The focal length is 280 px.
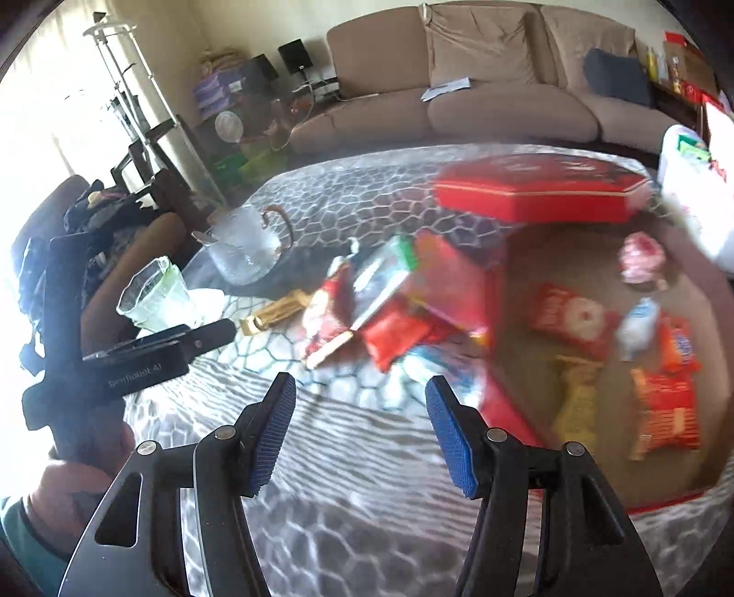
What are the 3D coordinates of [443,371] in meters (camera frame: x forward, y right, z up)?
(0.184, 0.057, -0.045)

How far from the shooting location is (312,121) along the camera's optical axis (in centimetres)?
100.2

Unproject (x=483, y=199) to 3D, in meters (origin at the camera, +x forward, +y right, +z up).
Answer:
(0.214, 0.105, 0.090)

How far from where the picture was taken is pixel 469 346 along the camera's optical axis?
8.38 inches

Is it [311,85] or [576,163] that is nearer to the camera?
[576,163]

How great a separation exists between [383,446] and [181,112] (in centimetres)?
199.7

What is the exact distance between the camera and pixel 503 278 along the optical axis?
0.548 feet

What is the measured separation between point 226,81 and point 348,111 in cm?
104.5

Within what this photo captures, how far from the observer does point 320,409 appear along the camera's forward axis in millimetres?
220

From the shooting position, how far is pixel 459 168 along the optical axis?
11.58 inches

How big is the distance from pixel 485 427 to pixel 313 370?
0.621ft

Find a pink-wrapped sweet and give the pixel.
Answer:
(642, 257)

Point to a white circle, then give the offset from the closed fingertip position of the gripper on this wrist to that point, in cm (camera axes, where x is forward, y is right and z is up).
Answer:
[571, 322], offset (3.8, 15.5, 2.4)

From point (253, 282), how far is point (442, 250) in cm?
26.2

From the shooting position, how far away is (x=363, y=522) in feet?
0.497

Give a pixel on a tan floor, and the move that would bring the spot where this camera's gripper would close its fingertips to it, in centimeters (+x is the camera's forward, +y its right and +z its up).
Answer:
(519, 294), offset (7.2, 12.5, 4.5)

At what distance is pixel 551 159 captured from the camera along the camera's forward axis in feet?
0.844

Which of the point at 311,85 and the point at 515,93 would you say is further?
the point at 311,85

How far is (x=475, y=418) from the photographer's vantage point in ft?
0.271

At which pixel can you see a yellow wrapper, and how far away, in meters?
[578,400], 0.131 meters

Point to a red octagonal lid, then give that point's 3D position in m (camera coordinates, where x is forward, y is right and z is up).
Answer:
(537,191), at (0.173, 0.135, 0.087)

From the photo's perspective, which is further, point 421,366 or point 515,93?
point 515,93
